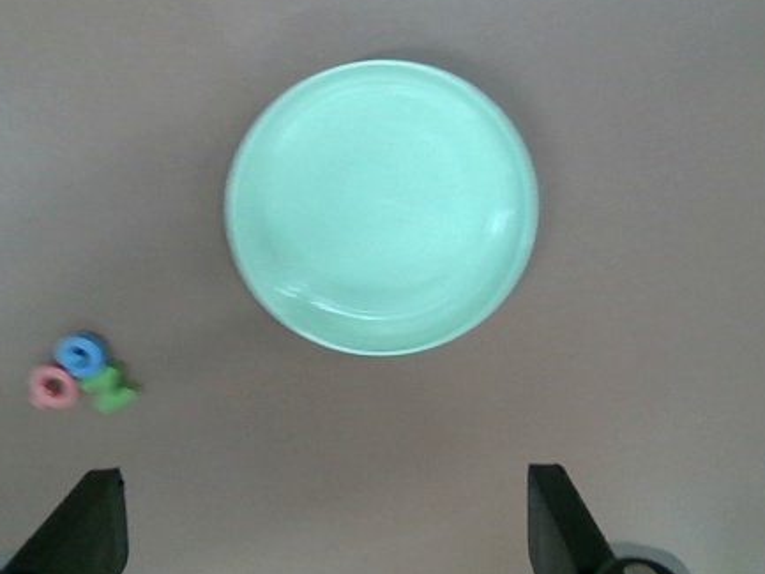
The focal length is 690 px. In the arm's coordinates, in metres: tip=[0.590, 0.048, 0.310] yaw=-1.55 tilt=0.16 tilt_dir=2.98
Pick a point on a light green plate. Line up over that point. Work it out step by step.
Light green plate: pixel (380, 188)
Where the gripper would land: (363, 193)
Gap right in the image ~ 0.012 m
Gap up in the image ~ 0.004 m
Image right, in the arm's axes = (cos(yaw), sin(yaw)) = (cos(-1.55), sin(-1.55)) = (0.021, -1.000)
Image up, in the arm's axes = (-sin(yaw), cos(yaw)) = (1.000, 0.021)
Move = gap right * image right + gap up * image up = 0.012 * (0.021, -1.000) + 0.004 * (1.000, 0.021) = (0.004, -0.012) m
Goal = tip + move = (0.590, 0.048) + (0.004, -0.012) = (0.594, 0.036) m
Distance to move = sqrt(0.004**2 + (-0.012)**2) = 0.013 m
Lined up before moving (within 0.02 m)? 0.013 < 0.02, so yes
